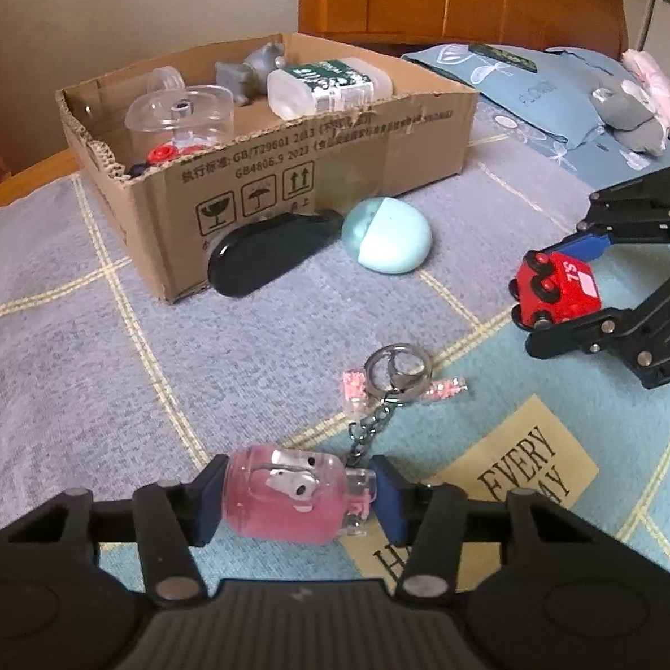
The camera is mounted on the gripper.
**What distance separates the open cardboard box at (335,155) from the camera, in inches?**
Its depth is about 8.1 inches.

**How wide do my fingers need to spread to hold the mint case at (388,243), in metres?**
Somewhere near 0.052 metres.

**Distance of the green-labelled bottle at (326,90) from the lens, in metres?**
Maybe 0.263 metres.

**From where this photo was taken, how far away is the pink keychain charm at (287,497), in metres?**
Somewhere near 0.133 metres.

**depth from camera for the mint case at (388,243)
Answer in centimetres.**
About 21.8 centimetres.

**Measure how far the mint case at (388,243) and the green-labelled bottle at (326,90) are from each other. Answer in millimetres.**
147 millimetres

